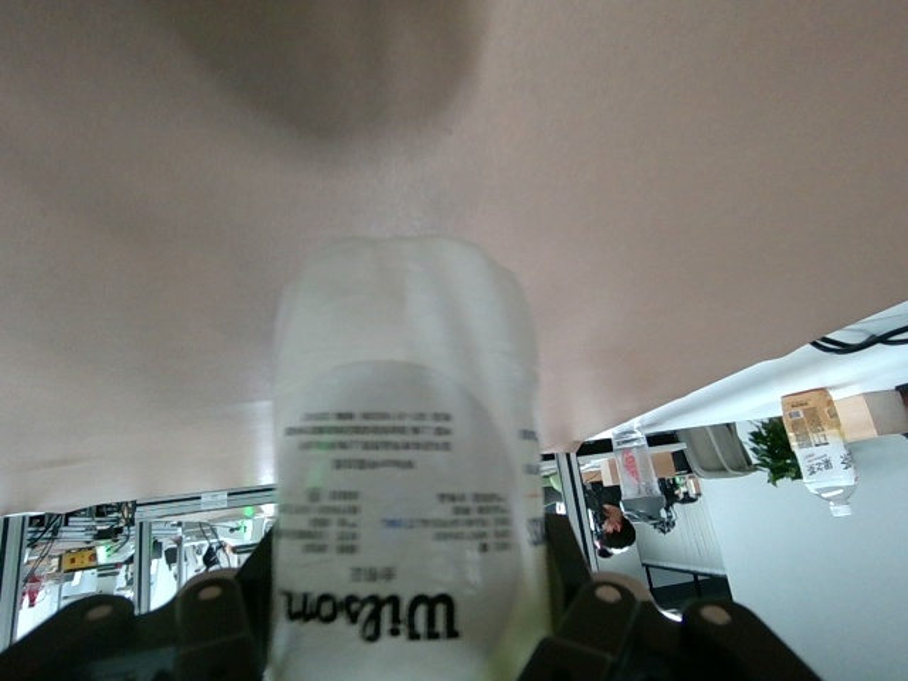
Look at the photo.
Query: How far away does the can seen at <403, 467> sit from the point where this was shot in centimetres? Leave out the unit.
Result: 12.0
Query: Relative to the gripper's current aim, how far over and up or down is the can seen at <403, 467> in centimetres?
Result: 0.2 left, then 4.0 up
